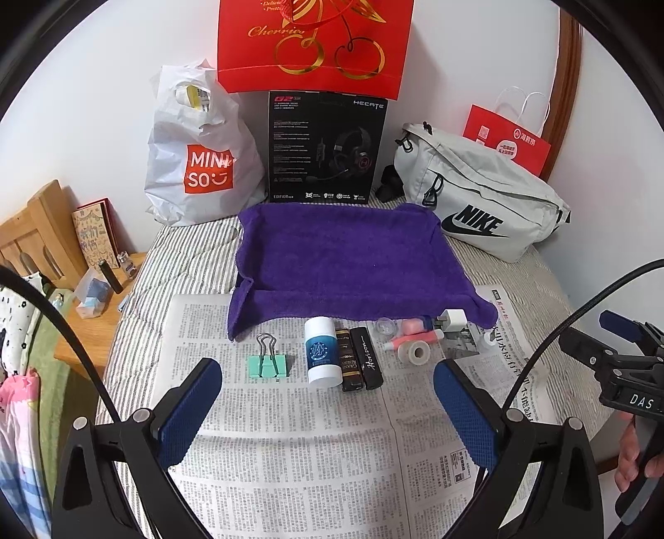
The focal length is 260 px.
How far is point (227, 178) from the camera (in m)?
0.369
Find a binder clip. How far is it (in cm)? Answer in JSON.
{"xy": [264, 365], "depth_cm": 26.5}
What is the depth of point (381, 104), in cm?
36.0
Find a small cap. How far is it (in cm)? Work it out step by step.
Position in the image: (323, 377)
Opposite edges: (308, 378), (342, 374)
Apparent span = √((342 - 308)² + (378 - 374)²) = 34 px
Physical span ≈ 3.5 cm
Depth = focal length · physical span / apparent span = 260 · 3.5 / 34 = 26.8 cm
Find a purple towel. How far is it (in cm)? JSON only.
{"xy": [307, 261], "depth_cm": 38.9}
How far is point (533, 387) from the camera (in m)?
0.260
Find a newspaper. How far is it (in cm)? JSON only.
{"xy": [282, 457], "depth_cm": 20.5}
